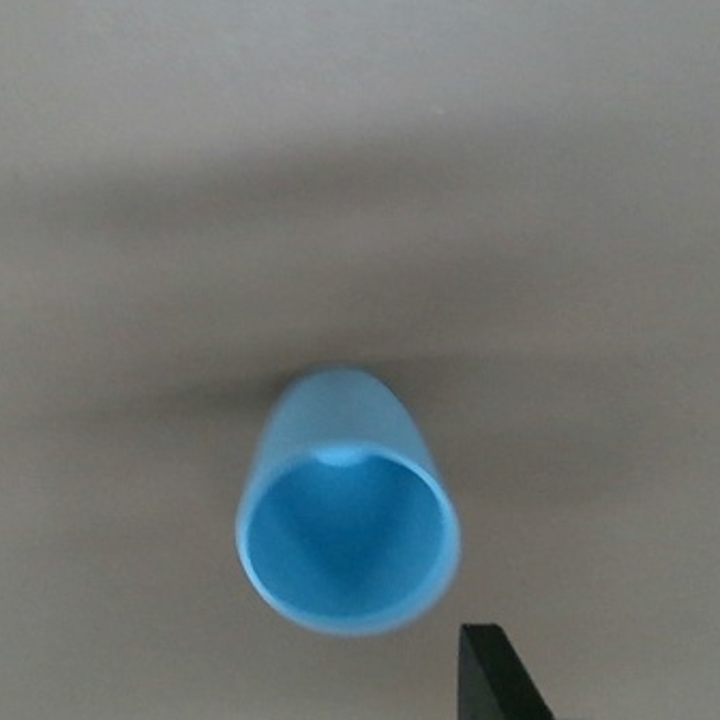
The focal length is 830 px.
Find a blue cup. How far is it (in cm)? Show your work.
Position in the image: (350, 534)
Edge pixels: (285, 390), (387, 628)
Size in pixels = √((387 − 285)² + (628 − 390)²) = 259 px
True size ≈ 11.2 cm
Distance = focal length × true size ÷ size in pixels = 830 × 11.2 ÷ 259 = 35.9 cm
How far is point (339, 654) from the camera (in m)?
0.447
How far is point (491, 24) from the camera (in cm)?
32.6
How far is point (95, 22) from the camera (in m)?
0.333
